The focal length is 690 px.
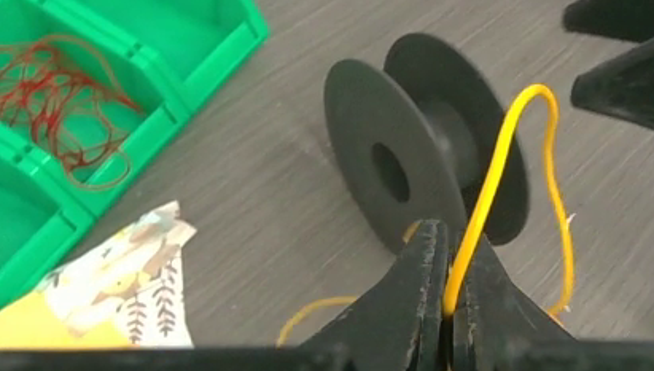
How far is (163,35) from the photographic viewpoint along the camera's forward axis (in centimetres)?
71.9

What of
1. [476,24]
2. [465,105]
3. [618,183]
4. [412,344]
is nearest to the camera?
[412,344]

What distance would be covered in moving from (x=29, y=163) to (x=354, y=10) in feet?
1.204

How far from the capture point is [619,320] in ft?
2.111

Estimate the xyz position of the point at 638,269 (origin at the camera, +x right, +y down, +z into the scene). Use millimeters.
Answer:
(321, 89, 670)

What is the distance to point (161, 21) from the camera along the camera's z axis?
726mm

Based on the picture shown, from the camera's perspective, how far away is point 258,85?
2.326 ft

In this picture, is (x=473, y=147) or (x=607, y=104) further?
(x=473, y=147)

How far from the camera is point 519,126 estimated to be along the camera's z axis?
731 mm

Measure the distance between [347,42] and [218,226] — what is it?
0.808 ft

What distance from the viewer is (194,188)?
655mm

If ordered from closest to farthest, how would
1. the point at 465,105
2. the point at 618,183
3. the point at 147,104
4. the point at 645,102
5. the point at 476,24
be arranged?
the point at 645,102
the point at 465,105
the point at 147,104
the point at 618,183
the point at 476,24

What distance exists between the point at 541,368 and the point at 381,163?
550 millimetres

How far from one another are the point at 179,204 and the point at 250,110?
117mm

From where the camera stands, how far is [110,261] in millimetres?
579

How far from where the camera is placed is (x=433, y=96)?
0.562 meters

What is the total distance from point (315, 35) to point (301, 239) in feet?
0.760

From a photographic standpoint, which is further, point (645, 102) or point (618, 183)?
point (618, 183)

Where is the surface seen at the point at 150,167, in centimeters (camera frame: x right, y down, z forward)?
(-15.4, -1.7, 65.8)

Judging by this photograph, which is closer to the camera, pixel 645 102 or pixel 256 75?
pixel 645 102

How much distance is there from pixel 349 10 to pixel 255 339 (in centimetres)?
37.0

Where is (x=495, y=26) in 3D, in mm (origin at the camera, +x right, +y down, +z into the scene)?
(199, -188, 785)

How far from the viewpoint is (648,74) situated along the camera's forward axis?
25.1 cm
